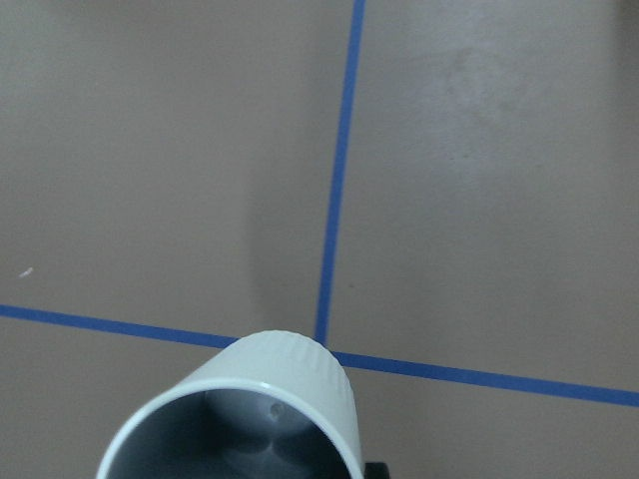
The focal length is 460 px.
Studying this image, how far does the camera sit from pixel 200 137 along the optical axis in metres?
0.40

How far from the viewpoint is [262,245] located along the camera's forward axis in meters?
0.38

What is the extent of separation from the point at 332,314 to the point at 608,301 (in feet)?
0.65

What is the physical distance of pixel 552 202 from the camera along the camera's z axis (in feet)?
1.12

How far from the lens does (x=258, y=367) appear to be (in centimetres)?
13.9

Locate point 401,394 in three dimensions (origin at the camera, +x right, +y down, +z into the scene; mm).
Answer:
(59, 115, 339)

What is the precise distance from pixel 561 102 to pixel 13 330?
494 millimetres

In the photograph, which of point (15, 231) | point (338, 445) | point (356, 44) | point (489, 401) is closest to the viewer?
point (338, 445)

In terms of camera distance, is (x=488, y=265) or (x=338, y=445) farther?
(x=488, y=265)

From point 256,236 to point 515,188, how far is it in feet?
0.68

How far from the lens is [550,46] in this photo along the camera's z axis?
1.190 feet

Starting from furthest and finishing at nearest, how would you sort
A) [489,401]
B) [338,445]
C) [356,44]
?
[356,44]
[489,401]
[338,445]

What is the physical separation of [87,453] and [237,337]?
156 mm

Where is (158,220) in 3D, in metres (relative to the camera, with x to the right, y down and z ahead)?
(-0.140, -0.015, 0.397)

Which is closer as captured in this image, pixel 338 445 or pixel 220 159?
pixel 338 445

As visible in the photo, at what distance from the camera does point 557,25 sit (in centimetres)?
36.5

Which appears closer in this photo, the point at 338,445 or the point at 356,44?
the point at 338,445

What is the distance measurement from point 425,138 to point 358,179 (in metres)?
0.06

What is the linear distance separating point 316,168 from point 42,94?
281 millimetres

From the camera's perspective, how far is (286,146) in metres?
0.39

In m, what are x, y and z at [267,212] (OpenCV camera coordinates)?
(-0.044, -0.021, 0.381)

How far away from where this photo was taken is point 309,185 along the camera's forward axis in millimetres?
378

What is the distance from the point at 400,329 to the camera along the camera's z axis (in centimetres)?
34.7
